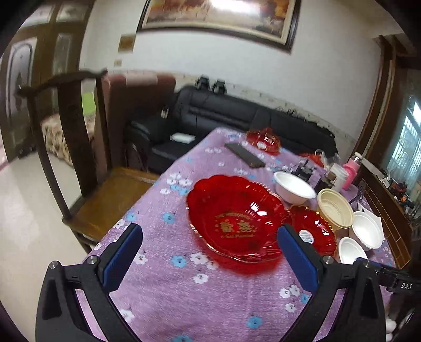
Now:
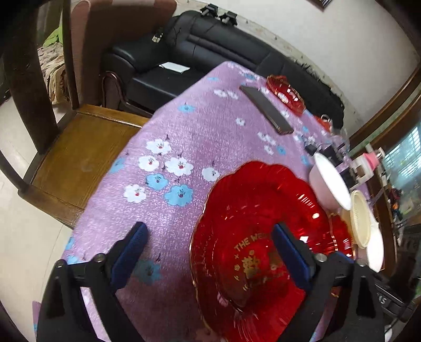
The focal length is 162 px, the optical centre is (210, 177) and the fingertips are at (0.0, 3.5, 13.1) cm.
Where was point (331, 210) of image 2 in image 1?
[297, 204]
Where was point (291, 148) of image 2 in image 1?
[263, 175]
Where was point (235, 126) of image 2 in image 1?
[217, 166]
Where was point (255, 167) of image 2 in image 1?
[219, 178]
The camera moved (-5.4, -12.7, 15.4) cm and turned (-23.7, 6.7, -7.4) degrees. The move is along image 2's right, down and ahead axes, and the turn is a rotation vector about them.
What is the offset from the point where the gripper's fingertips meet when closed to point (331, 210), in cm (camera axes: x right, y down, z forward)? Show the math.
Same point in image 1: (297, 204)
Lens distortion: large, but it mostly cancels out here
Without the rotation = (297, 204) rotated by (23.7, -6.7, 7.4) degrees = (274, 146)
Parallax in y = 146 − 210 = -64 px
Pixels from centre = 146 − 177 = -31 px
Depth = (focal length × move down − pixels from centre × move ahead) / parallax = (162 × (-12.7) − (-31) × 15.4) / (-64) = (-2057.4 − (-477.4)) / (-64) = -1580 / (-64) = 24.7 cm
Right of the camera ≈ 23.8 cm
Down from the camera ≈ 6.4 cm
Offset = (right, down, depth) − fingertips = (23.8, 6.4, 24.7) − (0.0, 3.5, 13.1) = (23.8, 2.9, 11.6) cm
Would the fingertips close on that exact spot? no
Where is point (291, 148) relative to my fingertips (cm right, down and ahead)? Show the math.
Same point in image 1: (263, 175)
Lens distortion: too large to triangulate
Depth ≈ 30.8 cm
Right of the camera ≈ 17.3 cm
Down from the camera ≈ -6.2 cm
Offset = (right, down, depth) − fingertips = (17.3, -6.2, 30.8) − (0.0, 3.5, 13.1) = (17.3, -9.7, 17.7) cm
Would the fingertips close on that exact spot? no
